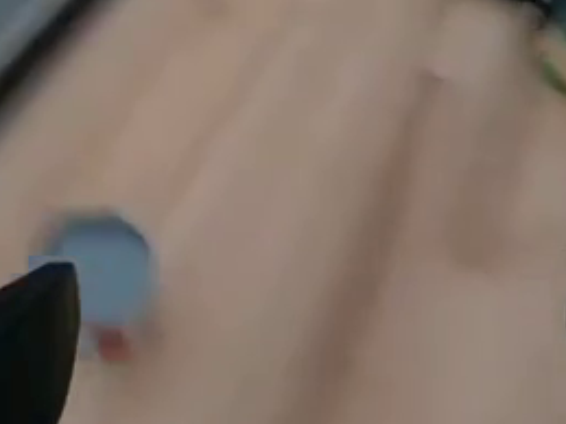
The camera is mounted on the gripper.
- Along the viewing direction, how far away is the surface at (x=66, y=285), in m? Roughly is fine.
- 0.10 m from the camera.
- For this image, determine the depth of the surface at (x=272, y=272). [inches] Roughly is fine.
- Maybe 17 in.
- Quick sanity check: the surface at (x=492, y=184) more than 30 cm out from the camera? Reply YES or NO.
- YES
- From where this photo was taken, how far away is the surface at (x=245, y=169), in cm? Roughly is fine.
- 46 cm from the camera.
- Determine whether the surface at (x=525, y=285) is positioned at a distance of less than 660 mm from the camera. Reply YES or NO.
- YES
